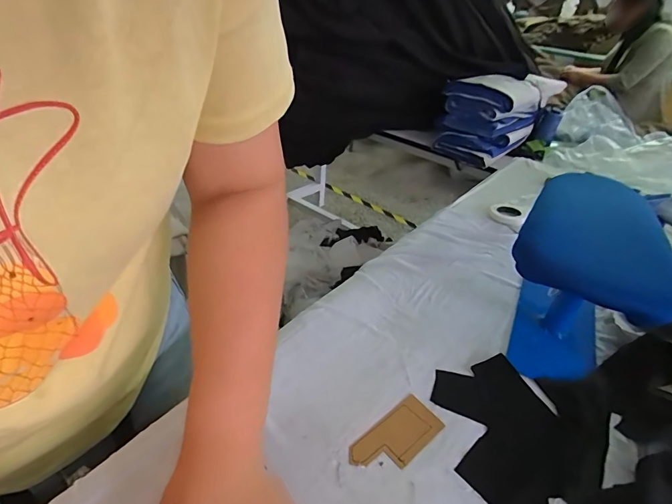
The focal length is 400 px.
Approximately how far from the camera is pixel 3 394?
231 millimetres

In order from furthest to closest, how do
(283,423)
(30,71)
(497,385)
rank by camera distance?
(497,385), (283,423), (30,71)

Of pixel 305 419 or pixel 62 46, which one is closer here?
pixel 62 46

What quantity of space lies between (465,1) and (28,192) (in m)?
1.218

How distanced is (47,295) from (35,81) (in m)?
0.103

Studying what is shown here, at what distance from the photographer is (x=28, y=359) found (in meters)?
0.223

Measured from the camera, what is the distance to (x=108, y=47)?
16.4 cm

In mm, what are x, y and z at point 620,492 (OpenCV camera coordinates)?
(227, 191, 314)

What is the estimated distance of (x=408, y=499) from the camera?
30.2cm

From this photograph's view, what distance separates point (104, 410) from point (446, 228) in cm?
50.0

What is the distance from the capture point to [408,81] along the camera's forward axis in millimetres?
1027

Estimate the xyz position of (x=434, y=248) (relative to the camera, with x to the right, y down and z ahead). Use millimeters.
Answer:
(145, -4, 577)

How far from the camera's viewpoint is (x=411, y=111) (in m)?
1.046

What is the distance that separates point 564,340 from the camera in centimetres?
44.4

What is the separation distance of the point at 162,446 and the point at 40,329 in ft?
0.535

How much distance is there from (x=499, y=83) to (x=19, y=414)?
1.190 metres

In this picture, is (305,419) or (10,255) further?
(305,419)

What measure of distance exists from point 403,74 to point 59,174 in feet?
3.273

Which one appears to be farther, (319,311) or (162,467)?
(319,311)

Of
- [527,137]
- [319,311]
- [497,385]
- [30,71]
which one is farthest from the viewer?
[527,137]

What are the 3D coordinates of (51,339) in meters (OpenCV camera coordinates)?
(-0.166, 0.051, 0.231)

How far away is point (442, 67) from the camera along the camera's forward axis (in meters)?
1.109

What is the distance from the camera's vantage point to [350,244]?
1.210 meters
